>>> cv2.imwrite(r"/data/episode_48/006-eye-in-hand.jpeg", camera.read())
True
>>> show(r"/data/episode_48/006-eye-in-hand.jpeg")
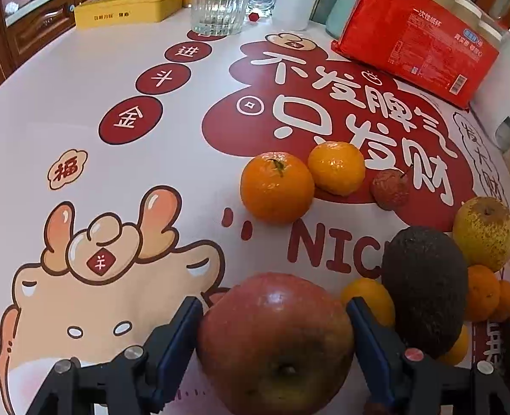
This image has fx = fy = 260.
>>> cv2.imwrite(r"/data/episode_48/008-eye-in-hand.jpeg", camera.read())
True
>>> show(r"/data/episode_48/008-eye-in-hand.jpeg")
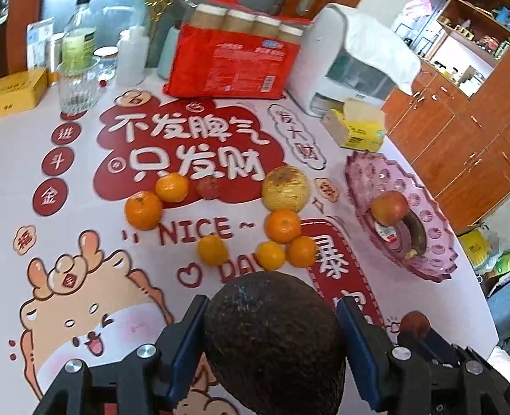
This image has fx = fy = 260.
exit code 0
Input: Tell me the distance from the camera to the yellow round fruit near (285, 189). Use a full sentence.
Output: From where the picture was taken, the yellow round fruit near (285, 189) is about 33.9 cm away.
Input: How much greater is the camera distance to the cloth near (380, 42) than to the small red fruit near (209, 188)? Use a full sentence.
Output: The offset in depth of the cloth near (380, 42) relative to the small red fruit near (209, 188) is 13.3 cm.
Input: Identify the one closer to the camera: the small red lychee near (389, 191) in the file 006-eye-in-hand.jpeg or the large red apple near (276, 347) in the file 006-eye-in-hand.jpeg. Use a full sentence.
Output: Checking the small red lychee near (389, 191) in the file 006-eye-in-hand.jpeg against the large red apple near (276, 347) in the file 006-eye-in-hand.jpeg, the one with less depth is the large red apple.
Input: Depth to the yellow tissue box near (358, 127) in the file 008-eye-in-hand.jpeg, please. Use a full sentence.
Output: The distance from the camera to the yellow tissue box near (358, 127) in the file 008-eye-in-hand.jpeg is 56.0 cm.
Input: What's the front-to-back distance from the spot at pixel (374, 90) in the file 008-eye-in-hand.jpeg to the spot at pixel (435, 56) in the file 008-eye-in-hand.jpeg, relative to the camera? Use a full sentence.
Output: The spot at pixel (435, 56) in the file 008-eye-in-hand.jpeg is more remote from the camera than the spot at pixel (374, 90) in the file 008-eye-in-hand.jpeg by 108.9 cm.
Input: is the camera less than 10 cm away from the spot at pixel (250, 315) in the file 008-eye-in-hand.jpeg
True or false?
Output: True.
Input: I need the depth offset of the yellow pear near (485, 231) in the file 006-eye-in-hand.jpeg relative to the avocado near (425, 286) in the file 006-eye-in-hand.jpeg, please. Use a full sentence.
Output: Along the viewing axis, the yellow pear near (485, 231) in the file 006-eye-in-hand.jpeg lies beyond the avocado near (425, 286) in the file 006-eye-in-hand.jpeg by 3.3 cm.
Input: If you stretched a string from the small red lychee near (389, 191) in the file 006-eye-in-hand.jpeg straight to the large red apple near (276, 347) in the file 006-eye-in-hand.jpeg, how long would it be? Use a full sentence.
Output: A straight line from the small red lychee near (389, 191) in the file 006-eye-in-hand.jpeg to the large red apple near (276, 347) in the file 006-eye-in-hand.jpeg would be 14.8 cm long.
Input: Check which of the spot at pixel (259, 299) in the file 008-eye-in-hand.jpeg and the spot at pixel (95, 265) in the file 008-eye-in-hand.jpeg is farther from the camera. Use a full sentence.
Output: In terms of distance to the camera, between the spot at pixel (259, 299) in the file 008-eye-in-hand.jpeg and the spot at pixel (95, 265) in the file 008-eye-in-hand.jpeg the larger belongs to the spot at pixel (95, 265) in the file 008-eye-in-hand.jpeg.
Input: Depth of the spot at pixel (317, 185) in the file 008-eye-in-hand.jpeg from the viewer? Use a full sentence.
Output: Measured from the camera, the spot at pixel (317, 185) in the file 008-eye-in-hand.jpeg is 45.2 cm away.
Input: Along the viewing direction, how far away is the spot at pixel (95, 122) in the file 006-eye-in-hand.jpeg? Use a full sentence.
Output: The spot at pixel (95, 122) in the file 006-eye-in-hand.jpeg lies at roughly 19.3 cm from the camera.
